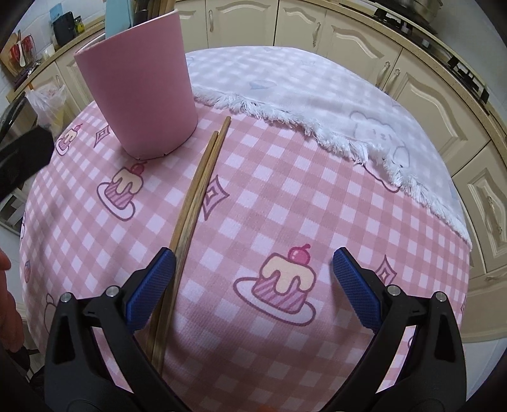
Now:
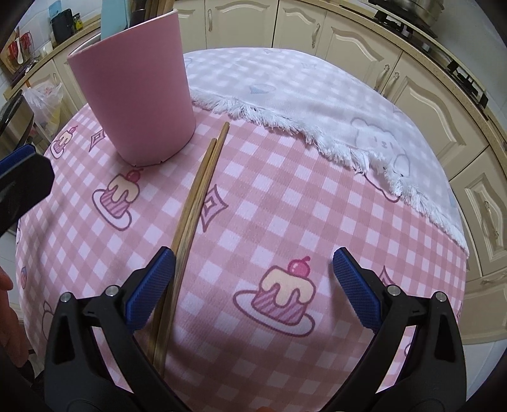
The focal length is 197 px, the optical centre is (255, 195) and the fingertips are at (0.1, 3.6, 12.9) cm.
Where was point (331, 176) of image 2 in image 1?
[330, 166]
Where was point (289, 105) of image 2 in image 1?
[288, 99]
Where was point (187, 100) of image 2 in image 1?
[189, 97]
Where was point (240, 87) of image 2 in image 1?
[241, 84]
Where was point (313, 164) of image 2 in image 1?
[312, 155]
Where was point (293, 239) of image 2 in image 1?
[292, 227]
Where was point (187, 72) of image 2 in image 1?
[189, 70]
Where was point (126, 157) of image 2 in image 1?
[130, 150]
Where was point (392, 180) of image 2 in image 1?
[391, 170]
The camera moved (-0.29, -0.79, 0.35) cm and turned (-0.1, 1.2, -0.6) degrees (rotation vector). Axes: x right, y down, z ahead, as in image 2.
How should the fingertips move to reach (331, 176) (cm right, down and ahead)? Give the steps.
In image 1: (330, 166)
Lens distortion: small
Without the rotation = (330, 166) rotated by (0.1, -1.2, 0.6) degrees = (326, 167)
Parallax in y = 167 - 176 = -9 px, too small to triangulate
Estimated depth ~ 15.2 cm
Right of the camera ~ 6.3 cm
Down from the camera ~ -1.6 cm
Offset = (right, down, depth) - fingertips = (6.3, -1.6, 15.2) - (0.1, 3.6, 12.9) = (6.2, -5.2, 2.3) cm
Between the fingers? no
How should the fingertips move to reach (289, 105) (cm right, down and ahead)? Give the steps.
In image 1: (288, 99)
Lens distortion: small
Without the rotation = (288, 99) rotated by (0.1, -1.2, 0.6) degrees = (285, 99)
Parallax in y = 99 - 105 = -6 px, too small to triangulate
Estimated depth ~ 18.2 cm
Right of the camera ~ 3.5 cm
Down from the camera ~ -9.1 cm
Offset = (right, down, depth) - fingertips = (3.5, -9.1, 18.2) - (0.1, 3.6, 12.9) = (3.4, -12.7, 5.3) cm
Between the fingers? no
